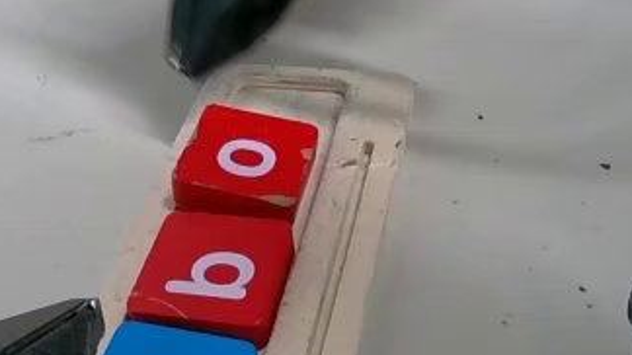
<question>How much jaw opening does the red letter block @ (246, 160) require (m)? Format: JSON</question>
<answer>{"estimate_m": 0.030}</answer>
<question>How far from the camera would you say the red letter block @ (246, 160) is (m)? Format: JSON</question>
<answer>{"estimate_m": 0.185}</answer>
